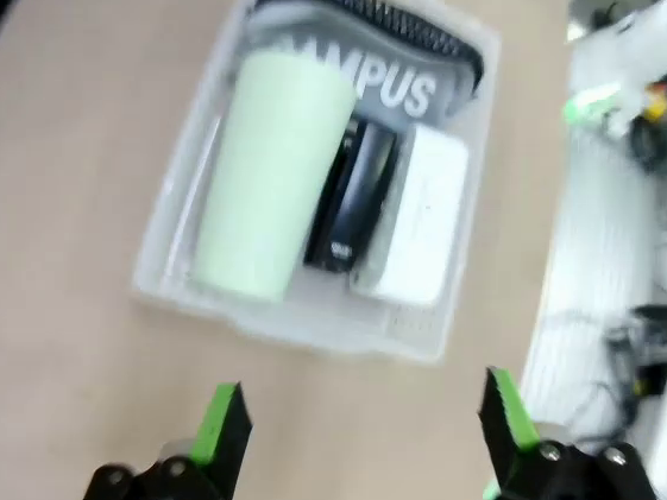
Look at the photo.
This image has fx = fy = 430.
Report the depth value at the white box at (x=420, y=216). Reply in plain English.

From the viewpoint of this photo, the white box at (x=420, y=216) is 0.313 m away.

Please tell me the depth of the black stapler at (x=354, y=194) as seen from the camera. Reply in plain English.

From the lens, the black stapler at (x=354, y=194) is about 0.320 m away.

How far is the pouch at (x=390, y=80) from where the picture was taken? Reply in plain English.

The image puts the pouch at (x=390, y=80) at a depth of 0.330 m.

the depth at the cup at (x=272, y=169)? Reply in plain English.

The distance from the camera to the cup at (x=272, y=169) is 0.266 m.

quick q: point (x=478, y=258) farther from cam than the basket at (x=296, y=324)?

yes

